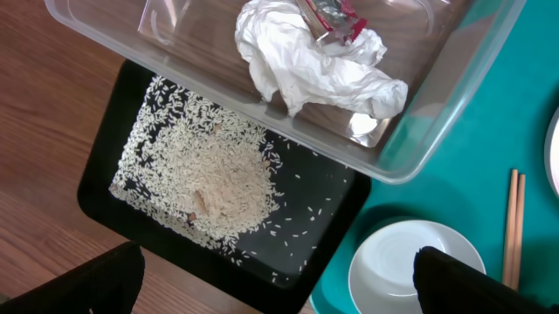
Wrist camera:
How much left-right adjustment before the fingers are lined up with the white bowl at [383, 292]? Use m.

Right 0.113 m.

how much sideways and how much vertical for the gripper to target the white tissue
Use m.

Right 0.041 m, up 0.029 m.

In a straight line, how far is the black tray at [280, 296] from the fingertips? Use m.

Approximately 0.261 m.

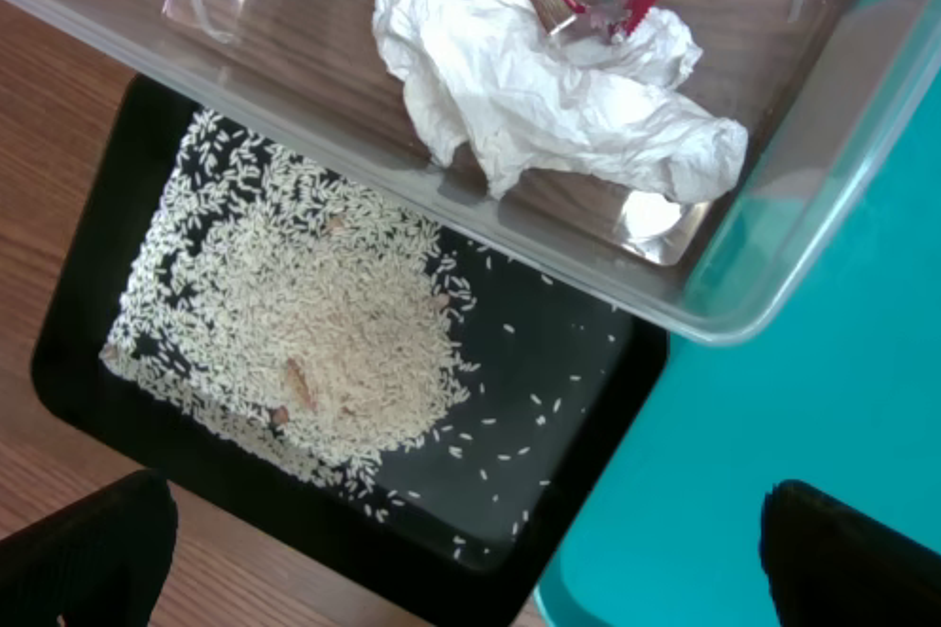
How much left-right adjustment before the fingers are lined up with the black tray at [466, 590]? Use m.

Left 0.003 m.

